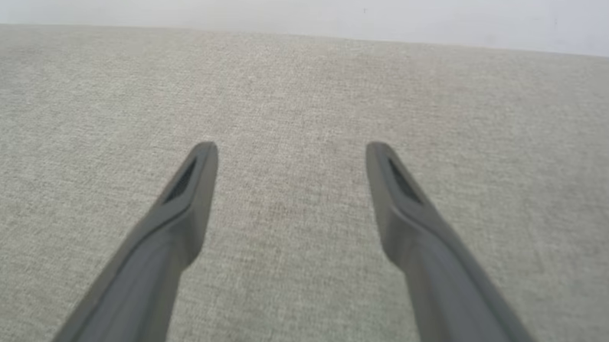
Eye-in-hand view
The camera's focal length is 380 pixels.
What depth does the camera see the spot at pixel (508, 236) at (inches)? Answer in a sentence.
The camera is separated from the spot at pixel (508, 236) by 6.3 in.

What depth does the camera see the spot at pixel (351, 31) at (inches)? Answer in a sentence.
The camera is separated from the spot at pixel (351, 31) by 20.0 in.

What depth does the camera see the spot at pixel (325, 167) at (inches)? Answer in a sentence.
The camera is separated from the spot at pixel (325, 167) by 7.5 in.

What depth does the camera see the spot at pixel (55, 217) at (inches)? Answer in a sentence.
The camera is separated from the spot at pixel (55, 217) by 6.6 in.

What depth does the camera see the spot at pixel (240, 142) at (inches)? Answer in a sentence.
The camera is separated from the spot at pixel (240, 142) by 8.1 in.

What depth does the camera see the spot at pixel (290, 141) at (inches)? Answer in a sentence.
The camera is separated from the spot at pixel (290, 141) by 8.1 in.

